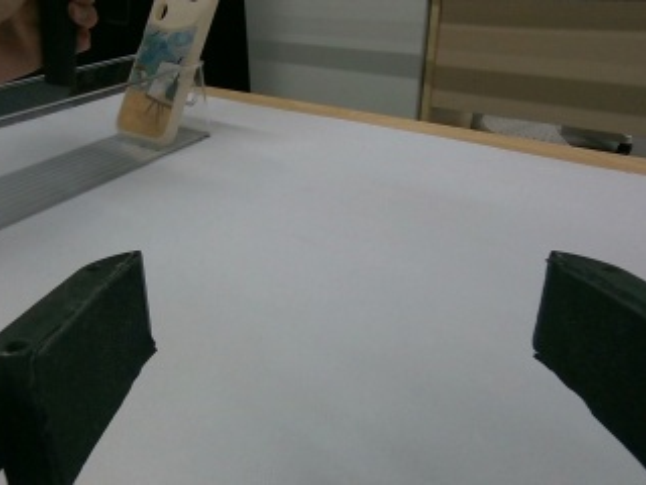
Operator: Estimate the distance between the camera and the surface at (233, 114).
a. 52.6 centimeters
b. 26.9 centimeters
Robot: a.
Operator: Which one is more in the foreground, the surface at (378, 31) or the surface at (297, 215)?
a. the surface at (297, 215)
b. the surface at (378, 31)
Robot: a.
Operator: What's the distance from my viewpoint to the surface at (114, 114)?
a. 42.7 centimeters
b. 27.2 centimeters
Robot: a.
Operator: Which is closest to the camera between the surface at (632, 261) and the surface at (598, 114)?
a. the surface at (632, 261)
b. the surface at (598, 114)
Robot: a.
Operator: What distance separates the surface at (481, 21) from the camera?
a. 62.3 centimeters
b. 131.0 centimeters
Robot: b.
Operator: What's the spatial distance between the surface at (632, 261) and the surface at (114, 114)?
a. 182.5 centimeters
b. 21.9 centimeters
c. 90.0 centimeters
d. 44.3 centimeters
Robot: d.
